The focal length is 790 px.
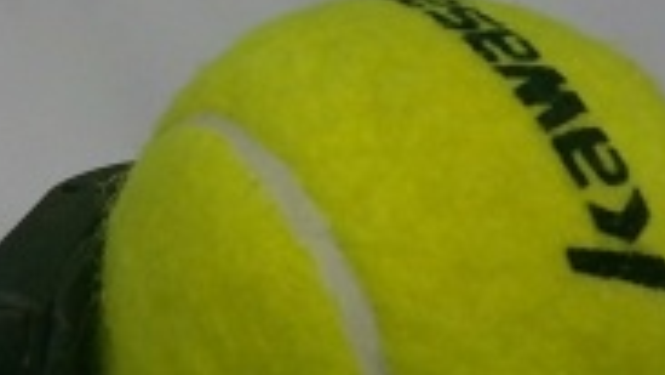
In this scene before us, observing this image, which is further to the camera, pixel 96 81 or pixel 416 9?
pixel 96 81

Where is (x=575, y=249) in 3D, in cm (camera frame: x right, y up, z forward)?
(1.8, -0.5, 5.9)

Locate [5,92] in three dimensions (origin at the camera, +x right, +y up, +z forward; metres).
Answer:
(-0.110, 0.032, 0.265)

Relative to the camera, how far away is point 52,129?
10.37 inches

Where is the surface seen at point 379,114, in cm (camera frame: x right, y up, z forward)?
(0.4, 0.6, 6.3)

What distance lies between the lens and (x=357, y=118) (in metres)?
0.063

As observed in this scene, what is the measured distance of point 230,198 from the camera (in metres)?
0.063

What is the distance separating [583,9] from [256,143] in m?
0.274

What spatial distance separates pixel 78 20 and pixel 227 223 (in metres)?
0.238

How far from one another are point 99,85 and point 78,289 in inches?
8.16

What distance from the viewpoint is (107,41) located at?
0.276 metres

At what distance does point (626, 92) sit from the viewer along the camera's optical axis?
69mm

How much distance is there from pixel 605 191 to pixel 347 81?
0.022 metres

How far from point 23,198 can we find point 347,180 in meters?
0.219

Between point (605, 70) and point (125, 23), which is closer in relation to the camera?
point (605, 70)

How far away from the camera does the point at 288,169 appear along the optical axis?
0.062m

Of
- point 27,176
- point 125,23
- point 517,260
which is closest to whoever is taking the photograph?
point 517,260

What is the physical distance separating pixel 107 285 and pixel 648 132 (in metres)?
0.050

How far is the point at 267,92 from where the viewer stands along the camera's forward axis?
67 millimetres

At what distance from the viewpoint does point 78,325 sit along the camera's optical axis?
7.6 cm

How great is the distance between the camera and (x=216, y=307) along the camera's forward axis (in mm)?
63

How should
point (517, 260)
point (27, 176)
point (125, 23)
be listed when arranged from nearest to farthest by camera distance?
point (517, 260), point (27, 176), point (125, 23)
